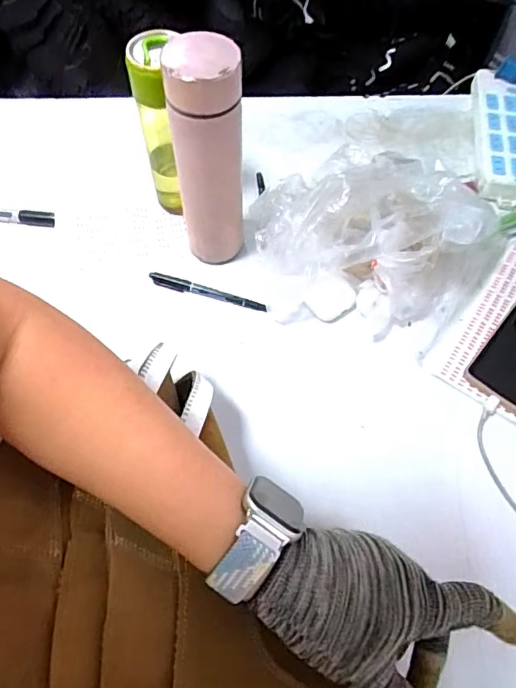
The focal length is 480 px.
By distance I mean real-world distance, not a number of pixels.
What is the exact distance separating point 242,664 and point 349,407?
0.853ft

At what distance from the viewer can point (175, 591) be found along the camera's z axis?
292 mm

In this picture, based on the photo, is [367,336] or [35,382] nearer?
[35,382]

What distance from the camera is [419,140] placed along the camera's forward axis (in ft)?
2.310

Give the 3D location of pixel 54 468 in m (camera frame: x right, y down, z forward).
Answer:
(-0.119, 0.073, 0.283)

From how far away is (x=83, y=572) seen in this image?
29.2 cm

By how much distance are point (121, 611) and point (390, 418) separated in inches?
12.10

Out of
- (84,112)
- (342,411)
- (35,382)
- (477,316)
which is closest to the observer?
(35,382)

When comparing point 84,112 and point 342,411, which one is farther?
point 84,112

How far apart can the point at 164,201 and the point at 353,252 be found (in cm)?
25.6

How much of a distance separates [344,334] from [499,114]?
0.418m

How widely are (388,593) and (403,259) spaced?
31.1 cm

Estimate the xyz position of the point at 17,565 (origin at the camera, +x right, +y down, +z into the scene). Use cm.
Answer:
(-14.3, 13.2, 28.7)

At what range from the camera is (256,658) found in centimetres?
28.7

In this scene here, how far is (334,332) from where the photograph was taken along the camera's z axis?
0.535 m

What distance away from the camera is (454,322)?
53.8 centimetres

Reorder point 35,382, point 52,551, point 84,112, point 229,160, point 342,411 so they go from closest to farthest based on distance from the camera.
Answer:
point 35,382
point 52,551
point 229,160
point 342,411
point 84,112

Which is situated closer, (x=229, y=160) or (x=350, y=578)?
(x=350, y=578)

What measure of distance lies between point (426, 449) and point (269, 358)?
18.1cm

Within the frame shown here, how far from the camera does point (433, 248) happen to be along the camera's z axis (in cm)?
48.0

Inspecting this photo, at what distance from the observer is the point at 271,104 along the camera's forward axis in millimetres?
738

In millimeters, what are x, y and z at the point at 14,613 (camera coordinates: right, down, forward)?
(-142, 157, 281)

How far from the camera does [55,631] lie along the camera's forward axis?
0.281 m
